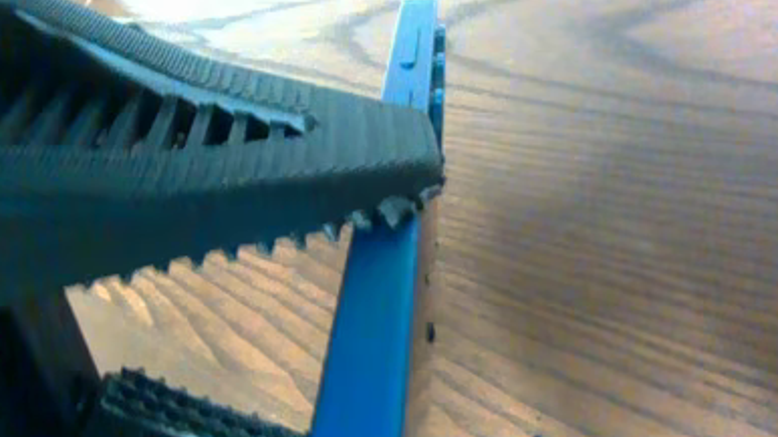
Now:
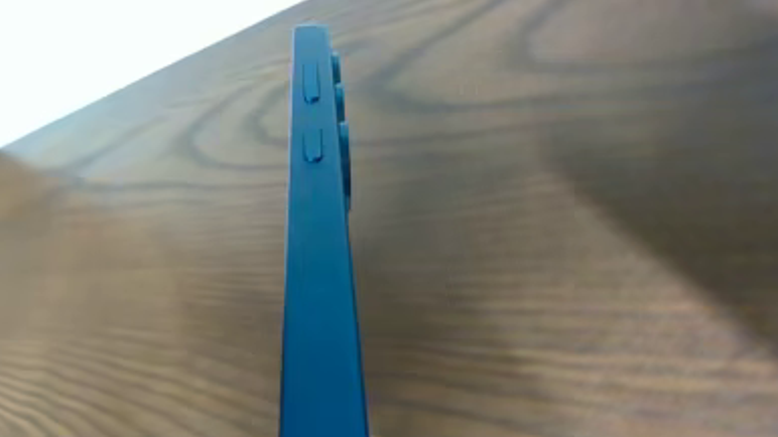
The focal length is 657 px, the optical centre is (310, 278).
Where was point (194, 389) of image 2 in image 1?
[300, 295]
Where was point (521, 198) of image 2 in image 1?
out of view
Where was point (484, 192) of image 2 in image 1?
[735, 183]
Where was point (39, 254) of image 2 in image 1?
hidden
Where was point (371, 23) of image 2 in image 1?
out of view
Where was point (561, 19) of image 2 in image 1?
out of view
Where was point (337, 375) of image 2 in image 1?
on the gripper
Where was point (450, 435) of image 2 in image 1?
out of view
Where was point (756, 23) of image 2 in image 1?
out of view
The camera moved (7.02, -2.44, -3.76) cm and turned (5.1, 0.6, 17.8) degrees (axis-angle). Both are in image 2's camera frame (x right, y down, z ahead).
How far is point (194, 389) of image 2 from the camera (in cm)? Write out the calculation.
Same point in image 1: (300, 295)
Lens distortion: small
Corrected for the turn = (300, 295) rotated by (-5.1, -0.6, -17.8) degrees = (308, 356)
Parallax in x = 308 - 194 = 114 px
Pixels from centre = 308 - 310 = -2 px
Depth = (focal length * move right - pixels from centre * move ahead) / parallax = (657 * 7.02 - (-2) * (-3.76)) / 114 = (4612.14 - 7.52) / 114 = 4604.62 / 114 = 40.4 cm
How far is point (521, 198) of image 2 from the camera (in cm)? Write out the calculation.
Same point in image 1: out of view, so can't triangulate
Depth: about 28.8 cm
